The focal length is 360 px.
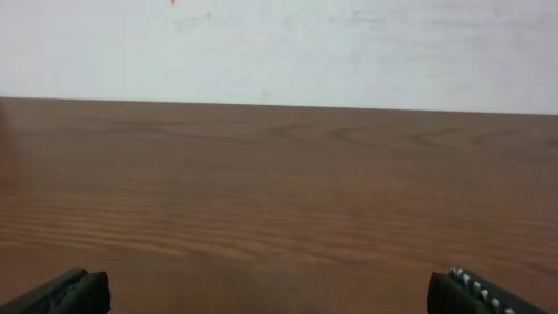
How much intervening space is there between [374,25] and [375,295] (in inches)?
16.39

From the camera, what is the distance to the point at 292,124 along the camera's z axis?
1.859 ft

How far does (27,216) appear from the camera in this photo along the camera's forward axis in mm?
368

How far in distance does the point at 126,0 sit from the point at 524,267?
2.033 ft

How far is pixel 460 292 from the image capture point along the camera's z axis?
8.2 centimetres

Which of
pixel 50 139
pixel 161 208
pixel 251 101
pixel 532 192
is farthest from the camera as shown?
pixel 251 101

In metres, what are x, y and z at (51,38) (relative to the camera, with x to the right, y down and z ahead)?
(-0.383, -0.200, 0.593)

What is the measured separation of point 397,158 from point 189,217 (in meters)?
0.28

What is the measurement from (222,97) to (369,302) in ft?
1.45

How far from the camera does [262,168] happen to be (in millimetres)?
456

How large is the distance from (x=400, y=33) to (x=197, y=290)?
1.564ft

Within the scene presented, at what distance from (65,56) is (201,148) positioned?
0.32 meters

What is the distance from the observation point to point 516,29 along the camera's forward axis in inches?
21.59

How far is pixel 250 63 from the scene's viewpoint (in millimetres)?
597

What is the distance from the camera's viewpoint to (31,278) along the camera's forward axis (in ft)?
0.98

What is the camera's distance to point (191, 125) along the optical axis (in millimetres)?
562

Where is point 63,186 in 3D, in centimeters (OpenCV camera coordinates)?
(-25.4, 3.4, 41.4)

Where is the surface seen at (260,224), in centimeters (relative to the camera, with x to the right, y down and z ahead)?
(-1.9, 6.9, 36.4)

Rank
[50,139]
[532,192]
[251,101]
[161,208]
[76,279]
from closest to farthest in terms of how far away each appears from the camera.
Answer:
[76,279] → [161,208] → [532,192] → [50,139] → [251,101]

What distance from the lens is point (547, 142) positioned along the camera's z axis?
530mm

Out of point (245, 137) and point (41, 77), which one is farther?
point (41, 77)

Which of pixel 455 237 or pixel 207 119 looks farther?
pixel 207 119

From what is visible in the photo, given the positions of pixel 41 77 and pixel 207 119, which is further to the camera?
pixel 41 77
